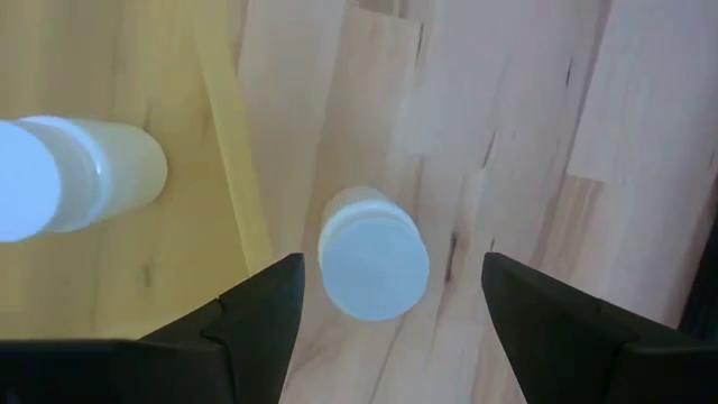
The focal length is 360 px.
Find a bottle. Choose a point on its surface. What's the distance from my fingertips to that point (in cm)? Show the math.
Where the fingertips would meet: at (396, 265), depth ≈ 10.9 cm
Bottle: at (371, 254), depth ≈ 11.7 cm
Forward = object depth − fingertip depth = 11.7 − 10.9 = 0.8 cm
Right of the fingertips ≈ -0.7 cm
Down from the fingertips ≈ -0.2 cm
Straight-line distance = √(forward² + right² + down²) = √(0.8² + (-0.7)² + (-0.2)²) = 1.1 cm
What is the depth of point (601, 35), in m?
0.18
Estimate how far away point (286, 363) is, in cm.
8.8
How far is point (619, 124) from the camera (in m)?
0.19
